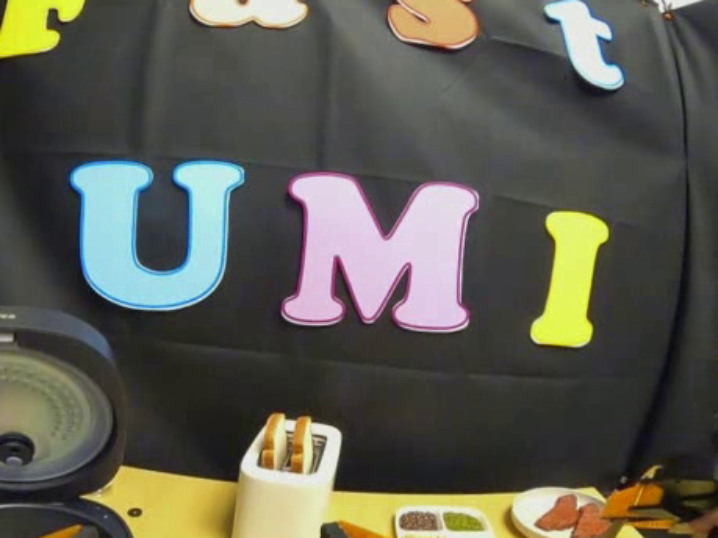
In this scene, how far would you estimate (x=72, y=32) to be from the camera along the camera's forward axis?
33.84 inches

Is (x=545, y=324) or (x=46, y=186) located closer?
(x=46, y=186)

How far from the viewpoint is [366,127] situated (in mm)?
939

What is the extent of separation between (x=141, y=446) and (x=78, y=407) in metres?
0.60

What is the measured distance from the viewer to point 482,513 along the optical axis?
766mm

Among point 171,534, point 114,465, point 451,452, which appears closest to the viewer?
point 114,465

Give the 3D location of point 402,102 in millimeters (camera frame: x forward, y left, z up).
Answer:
(948, -101, 367)

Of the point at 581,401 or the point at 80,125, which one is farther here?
the point at 581,401

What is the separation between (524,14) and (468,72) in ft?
0.87

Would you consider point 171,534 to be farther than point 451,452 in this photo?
No

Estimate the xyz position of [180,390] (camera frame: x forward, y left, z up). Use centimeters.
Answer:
(90.1, 33.5, -26.4)

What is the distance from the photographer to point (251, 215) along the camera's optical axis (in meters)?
0.91

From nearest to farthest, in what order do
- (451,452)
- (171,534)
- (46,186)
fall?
(171,534)
(46,186)
(451,452)

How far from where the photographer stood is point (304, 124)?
927 mm

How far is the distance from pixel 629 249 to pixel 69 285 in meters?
1.18

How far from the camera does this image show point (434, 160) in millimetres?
952

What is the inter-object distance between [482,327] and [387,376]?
0.708 ft

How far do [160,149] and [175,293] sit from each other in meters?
0.32

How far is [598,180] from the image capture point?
99.4cm

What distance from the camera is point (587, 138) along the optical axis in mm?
990

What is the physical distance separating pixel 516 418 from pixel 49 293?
1006 mm

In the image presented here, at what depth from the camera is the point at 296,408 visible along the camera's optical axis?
933 millimetres

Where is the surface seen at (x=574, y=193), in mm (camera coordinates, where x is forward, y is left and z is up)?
(986, -462, 182)
